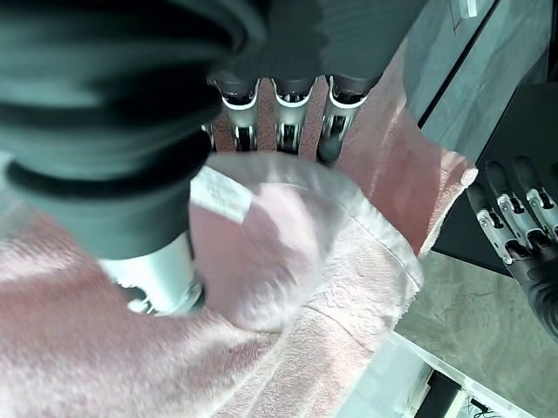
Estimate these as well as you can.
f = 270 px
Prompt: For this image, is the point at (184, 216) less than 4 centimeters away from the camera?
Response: no

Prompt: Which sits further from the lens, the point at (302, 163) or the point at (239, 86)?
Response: point at (302, 163)

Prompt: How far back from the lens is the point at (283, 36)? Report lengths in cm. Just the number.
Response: 7.9

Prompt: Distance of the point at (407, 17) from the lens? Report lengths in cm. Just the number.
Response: 8.1

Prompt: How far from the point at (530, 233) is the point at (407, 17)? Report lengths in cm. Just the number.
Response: 24.6

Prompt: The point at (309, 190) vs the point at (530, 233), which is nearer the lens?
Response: point at (309, 190)

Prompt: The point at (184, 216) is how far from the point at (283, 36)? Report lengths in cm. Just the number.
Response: 6.0

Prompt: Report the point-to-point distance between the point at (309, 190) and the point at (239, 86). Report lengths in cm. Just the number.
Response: 6.8

